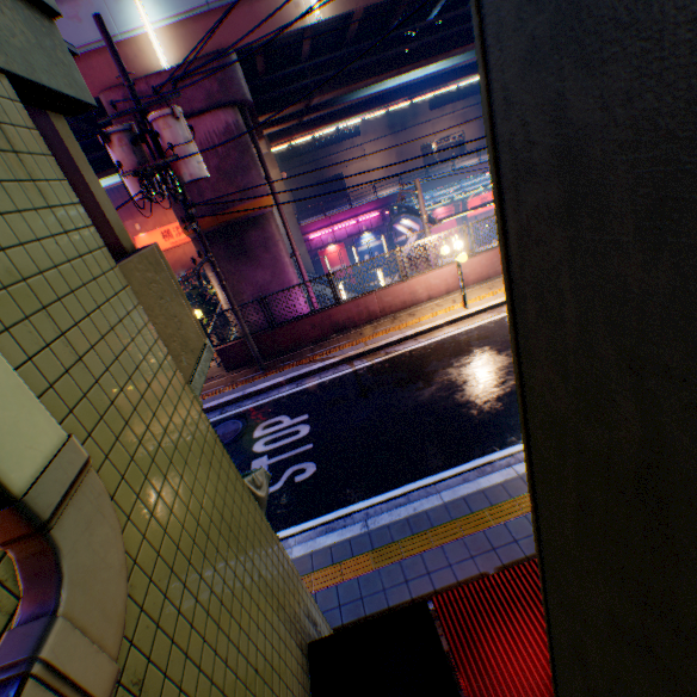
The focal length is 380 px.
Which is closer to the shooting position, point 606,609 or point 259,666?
point 606,609

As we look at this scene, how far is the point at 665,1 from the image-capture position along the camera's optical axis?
0.51 metres

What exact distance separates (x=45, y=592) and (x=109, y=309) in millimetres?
1636

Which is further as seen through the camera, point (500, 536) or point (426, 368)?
point (426, 368)

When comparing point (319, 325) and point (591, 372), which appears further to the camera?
point (319, 325)

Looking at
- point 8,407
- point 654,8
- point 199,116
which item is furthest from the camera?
point 199,116

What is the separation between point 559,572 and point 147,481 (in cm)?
202

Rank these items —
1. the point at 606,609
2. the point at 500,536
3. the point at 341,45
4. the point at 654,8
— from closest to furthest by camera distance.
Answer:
the point at 654,8 → the point at 606,609 → the point at 500,536 → the point at 341,45

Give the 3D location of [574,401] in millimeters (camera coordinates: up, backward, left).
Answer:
(-144, -1035, -610)

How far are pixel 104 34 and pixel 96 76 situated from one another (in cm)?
354

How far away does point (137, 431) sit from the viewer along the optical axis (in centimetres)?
211

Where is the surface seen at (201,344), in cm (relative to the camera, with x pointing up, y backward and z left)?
(4, -378, 147)

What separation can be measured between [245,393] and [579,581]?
38.1 feet

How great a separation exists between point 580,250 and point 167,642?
2.26 meters

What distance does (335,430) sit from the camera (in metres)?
9.53

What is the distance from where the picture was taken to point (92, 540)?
121 cm

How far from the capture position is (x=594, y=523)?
1.15 meters

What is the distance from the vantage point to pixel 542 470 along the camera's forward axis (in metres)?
1.39

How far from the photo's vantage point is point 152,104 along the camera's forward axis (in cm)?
965

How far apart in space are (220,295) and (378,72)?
37.2 feet

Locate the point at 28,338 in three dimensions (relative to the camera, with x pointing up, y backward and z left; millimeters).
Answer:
(41, -1580, 1339)

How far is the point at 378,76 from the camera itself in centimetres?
1609

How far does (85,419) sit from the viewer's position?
1.74 meters
